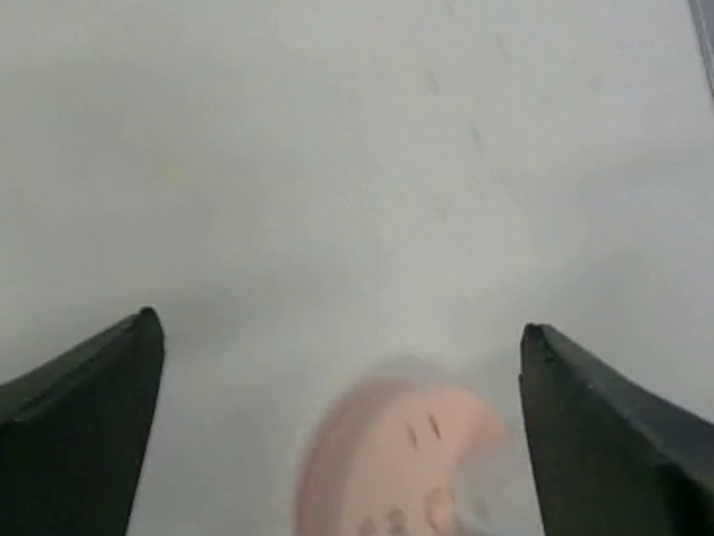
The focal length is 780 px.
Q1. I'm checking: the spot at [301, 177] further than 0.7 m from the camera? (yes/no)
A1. No

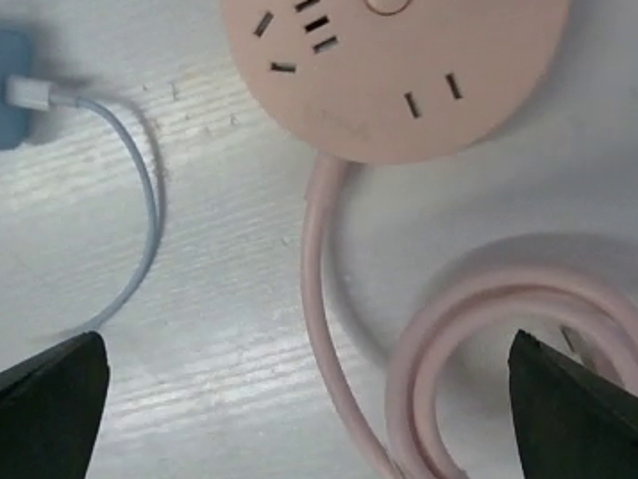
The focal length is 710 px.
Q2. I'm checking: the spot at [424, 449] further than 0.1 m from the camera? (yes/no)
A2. Yes

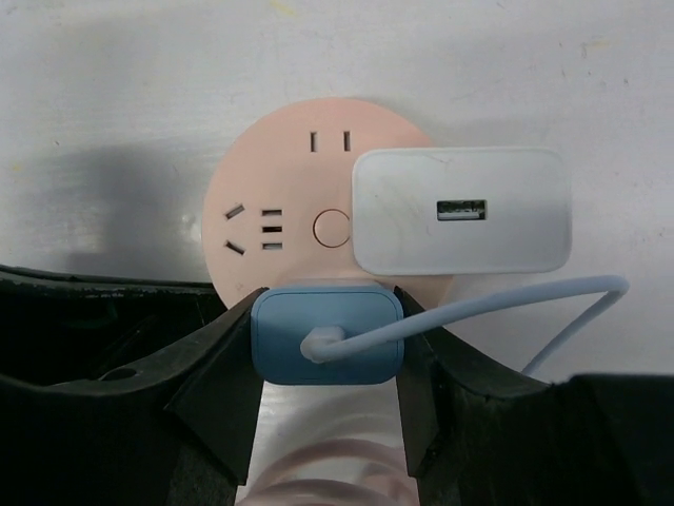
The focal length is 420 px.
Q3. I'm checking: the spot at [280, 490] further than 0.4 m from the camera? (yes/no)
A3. No

